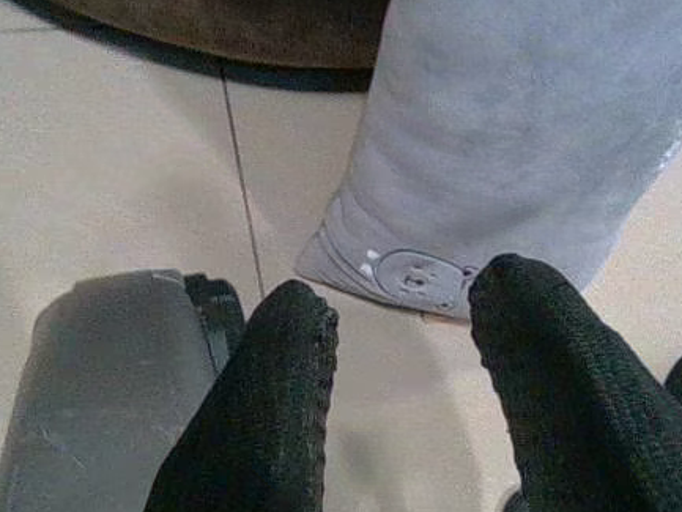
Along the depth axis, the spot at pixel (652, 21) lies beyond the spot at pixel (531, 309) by 29.2 cm.
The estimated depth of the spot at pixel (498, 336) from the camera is 9.0 cm.
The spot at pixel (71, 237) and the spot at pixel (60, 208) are 2.9 cm apart.
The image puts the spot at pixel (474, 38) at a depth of 38.7 cm.
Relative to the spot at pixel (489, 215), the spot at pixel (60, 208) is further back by 10.5 cm.
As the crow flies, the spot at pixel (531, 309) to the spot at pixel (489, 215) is 40.6 cm.
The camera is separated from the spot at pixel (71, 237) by 57.5 cm.
